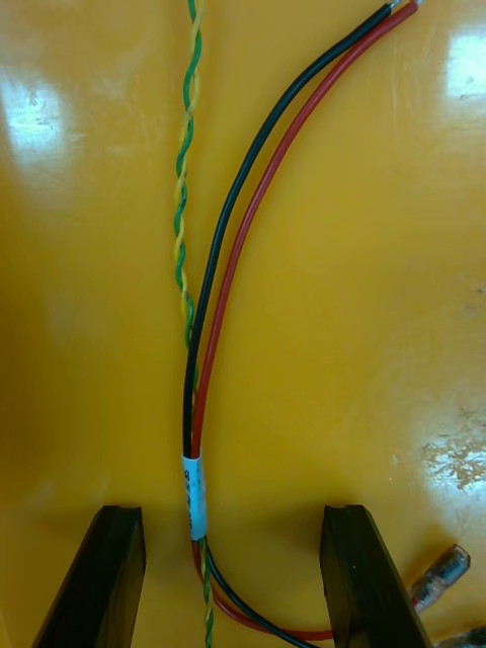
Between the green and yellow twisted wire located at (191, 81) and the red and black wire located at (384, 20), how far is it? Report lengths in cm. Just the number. 3.6
